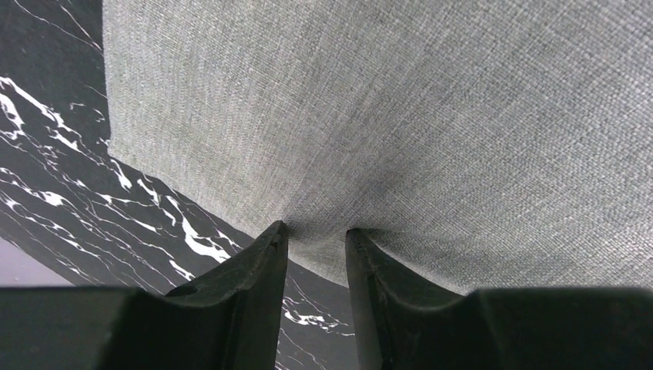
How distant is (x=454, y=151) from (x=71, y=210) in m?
0.28

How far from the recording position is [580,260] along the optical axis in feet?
0.36

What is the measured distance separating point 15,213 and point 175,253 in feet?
0.62

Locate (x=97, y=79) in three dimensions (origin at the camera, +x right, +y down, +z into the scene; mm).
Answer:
(-101, -50, 149)

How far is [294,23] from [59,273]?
0.41 metres

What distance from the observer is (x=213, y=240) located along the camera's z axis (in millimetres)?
200

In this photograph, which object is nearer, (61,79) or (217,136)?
(217,136)

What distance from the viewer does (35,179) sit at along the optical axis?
24.1 cm

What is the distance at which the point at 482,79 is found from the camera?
0.09 metres

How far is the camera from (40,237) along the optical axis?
315 mm

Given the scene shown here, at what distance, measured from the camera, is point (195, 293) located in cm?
7.1

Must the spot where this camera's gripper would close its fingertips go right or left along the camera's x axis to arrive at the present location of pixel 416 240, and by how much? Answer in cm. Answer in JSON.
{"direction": "right", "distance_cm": 4.1}

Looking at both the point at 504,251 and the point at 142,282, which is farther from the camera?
the point at 142,282

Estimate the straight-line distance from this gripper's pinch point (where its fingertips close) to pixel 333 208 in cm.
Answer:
1.7

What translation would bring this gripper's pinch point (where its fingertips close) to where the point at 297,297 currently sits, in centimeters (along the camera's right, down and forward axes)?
(-1.2, 4.9, 5.6)

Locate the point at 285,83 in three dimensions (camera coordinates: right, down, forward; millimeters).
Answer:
(-12, -35, 111)

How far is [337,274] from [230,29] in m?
0.12

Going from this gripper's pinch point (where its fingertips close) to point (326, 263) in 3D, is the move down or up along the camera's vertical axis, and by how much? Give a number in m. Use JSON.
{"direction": "down", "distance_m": 0.019}

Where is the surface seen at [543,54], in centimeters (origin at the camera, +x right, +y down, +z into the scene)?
(5.5, -3.3, 8.1)

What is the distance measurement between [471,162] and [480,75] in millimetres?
27

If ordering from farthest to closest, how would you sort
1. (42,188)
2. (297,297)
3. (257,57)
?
1. (42,188)
2. (297,297)
3. (257,57)

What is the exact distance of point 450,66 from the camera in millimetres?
90

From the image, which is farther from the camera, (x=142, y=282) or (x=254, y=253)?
(x=142, y=282)

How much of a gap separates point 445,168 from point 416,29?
44 mm

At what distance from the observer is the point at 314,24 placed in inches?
3.78

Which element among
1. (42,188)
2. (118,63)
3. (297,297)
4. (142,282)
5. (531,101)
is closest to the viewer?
(531,101)

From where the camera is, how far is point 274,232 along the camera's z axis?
0.13m
